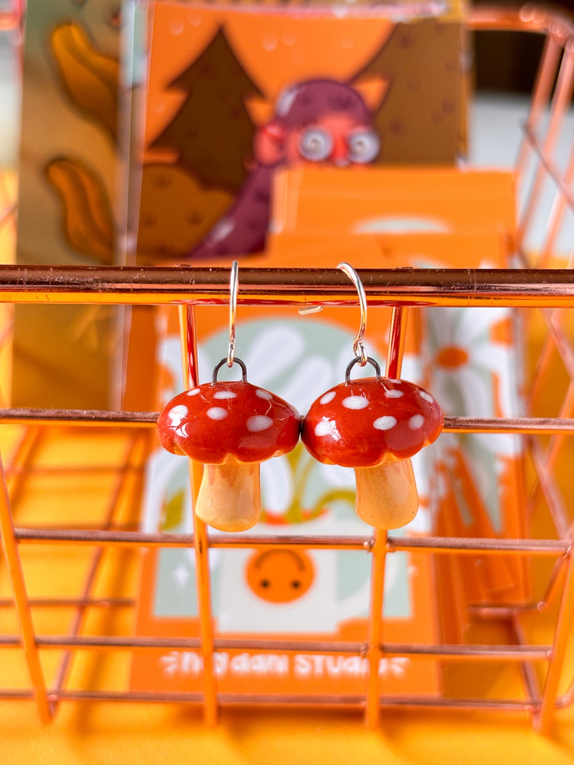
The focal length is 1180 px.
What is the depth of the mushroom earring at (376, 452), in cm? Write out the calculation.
Edge pixels: (415, 384), (362, 520)
True span: about 2.0 cm
Apparent span = sqrt((415 - 362)^2 + (520 - 384)^2) = 146 px
Distance from the camera = focal length * true span / apparent span = 1180 * 2.0 / 146 = 16.2 cm
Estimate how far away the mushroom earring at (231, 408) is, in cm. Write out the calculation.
Edge pixels: (236, 264), (222, 530)
True span: about 3.7 cm
Apparent span = sqrt((236 - 222)^2 + (530 - 264)^2) = 266 px
Distance from the camera = focal length * true span / apparent span = 1180 * 3.7 / 266 = 16.4 cm
